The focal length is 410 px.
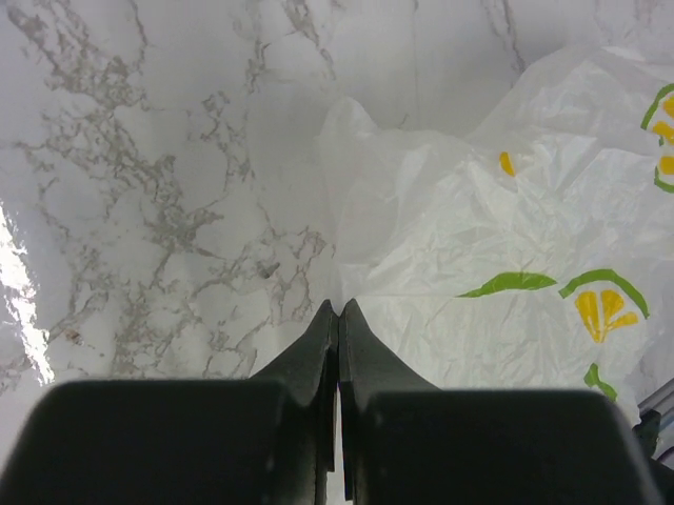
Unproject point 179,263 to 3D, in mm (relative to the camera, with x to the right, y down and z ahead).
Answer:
(-78, 4, 197)

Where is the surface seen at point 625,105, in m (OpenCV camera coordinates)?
(0.137, -0.072, 0.198)

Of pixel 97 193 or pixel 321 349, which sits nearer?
pixel 321 349

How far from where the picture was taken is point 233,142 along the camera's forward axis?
19.8 cm

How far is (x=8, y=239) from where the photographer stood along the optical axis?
0.532 feet

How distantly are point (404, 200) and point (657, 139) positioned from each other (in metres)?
0.136

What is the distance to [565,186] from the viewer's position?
19.0 centimetres

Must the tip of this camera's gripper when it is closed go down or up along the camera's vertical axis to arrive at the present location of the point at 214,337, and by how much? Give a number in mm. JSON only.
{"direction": "down", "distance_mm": 25}

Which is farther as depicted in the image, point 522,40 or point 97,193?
point 522,40

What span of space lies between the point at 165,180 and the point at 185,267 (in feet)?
0.139

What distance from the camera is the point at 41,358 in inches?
6.95

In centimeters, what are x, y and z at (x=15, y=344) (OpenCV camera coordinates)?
(-13.7, 3.8, 17.1)

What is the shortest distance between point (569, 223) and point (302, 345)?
0.514 feet

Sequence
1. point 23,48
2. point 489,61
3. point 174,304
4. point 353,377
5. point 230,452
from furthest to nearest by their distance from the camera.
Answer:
point 489,61 > point 174,304 > point 23,48 > point 353,377 > point 230,452

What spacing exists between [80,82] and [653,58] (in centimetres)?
44.7

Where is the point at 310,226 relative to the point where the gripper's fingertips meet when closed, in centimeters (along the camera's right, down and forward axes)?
(-1.6, -3.4, 7.9)

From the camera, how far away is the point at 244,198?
207mm

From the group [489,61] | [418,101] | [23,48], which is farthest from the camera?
[489,61]

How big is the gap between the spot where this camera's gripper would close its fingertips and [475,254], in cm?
7.1

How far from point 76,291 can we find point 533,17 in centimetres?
32.2

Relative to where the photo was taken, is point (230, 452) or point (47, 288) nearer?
point (230, 452)

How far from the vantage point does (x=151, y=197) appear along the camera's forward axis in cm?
18.5

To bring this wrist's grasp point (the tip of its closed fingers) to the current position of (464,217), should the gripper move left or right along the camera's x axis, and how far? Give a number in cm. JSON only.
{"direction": "right", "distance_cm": 5.3}

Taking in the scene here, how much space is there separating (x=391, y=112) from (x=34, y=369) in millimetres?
218

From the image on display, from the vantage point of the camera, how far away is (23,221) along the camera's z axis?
0.535 feet

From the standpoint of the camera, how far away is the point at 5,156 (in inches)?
6.15

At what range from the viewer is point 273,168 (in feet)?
0.692
